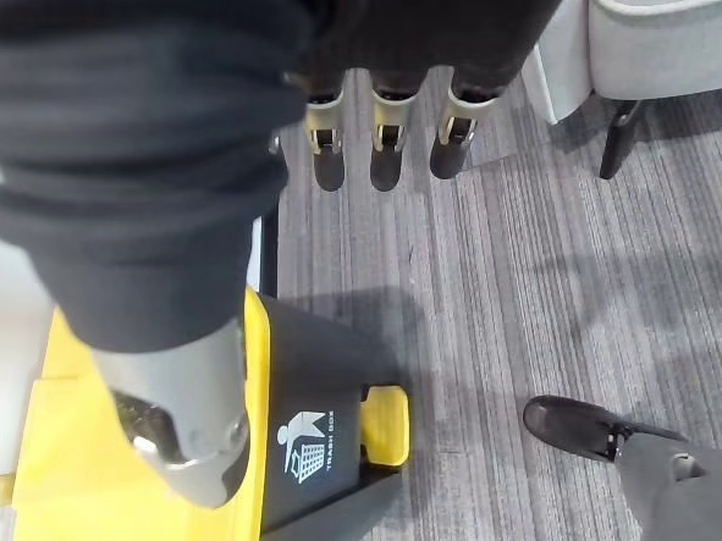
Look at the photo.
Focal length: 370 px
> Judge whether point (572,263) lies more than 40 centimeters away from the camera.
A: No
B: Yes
B
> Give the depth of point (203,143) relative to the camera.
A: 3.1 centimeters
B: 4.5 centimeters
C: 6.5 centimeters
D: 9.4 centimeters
B
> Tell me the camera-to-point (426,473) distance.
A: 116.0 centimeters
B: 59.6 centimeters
B
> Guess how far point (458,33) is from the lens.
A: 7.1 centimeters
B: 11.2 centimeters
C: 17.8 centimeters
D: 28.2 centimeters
A
